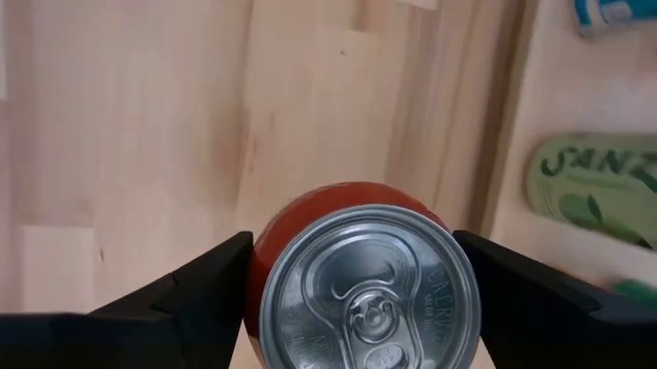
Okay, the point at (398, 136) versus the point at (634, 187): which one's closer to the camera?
point at (634, 187)
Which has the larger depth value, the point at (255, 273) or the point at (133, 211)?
point at (133, 211)
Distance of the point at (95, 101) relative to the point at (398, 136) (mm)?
212
